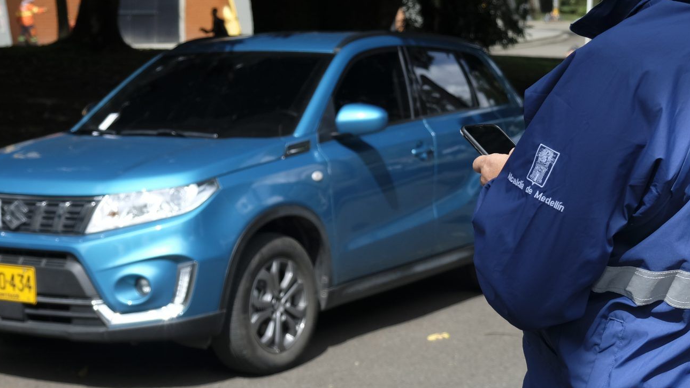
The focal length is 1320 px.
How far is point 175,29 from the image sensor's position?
4313 cm

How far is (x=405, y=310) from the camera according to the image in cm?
817

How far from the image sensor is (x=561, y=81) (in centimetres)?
197

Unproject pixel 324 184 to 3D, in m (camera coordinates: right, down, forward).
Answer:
(-0.11, -0.05, 6.89)

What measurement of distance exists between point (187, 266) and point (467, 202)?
233 centimetres

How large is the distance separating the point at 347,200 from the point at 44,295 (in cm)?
169

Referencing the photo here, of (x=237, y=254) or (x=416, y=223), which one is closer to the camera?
(x=237, y=254)

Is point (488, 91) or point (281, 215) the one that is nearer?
point (281, 215)

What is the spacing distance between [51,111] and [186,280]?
853 cm

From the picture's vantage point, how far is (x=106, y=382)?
6.57 meters

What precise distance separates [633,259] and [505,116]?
6.48 m

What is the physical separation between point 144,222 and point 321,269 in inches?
45.1

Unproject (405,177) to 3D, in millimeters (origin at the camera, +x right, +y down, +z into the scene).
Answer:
(338, -91, 7441)

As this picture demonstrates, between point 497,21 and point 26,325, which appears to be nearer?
point 26,325

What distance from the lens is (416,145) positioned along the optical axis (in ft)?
24.8

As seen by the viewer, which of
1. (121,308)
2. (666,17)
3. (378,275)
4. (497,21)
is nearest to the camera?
(666,17)

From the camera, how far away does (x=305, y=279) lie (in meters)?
6.82

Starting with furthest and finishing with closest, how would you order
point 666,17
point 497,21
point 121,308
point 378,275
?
point 497,21 > point 378,275 > point 121,308 > point 666,17

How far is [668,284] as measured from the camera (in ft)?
6.49

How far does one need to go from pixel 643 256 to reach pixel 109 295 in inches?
175

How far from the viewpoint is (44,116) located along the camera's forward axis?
45.6 ft

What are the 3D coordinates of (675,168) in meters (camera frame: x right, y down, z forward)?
(0.48, -0.04, 1.92)

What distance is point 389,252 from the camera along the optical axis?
7.37 meters
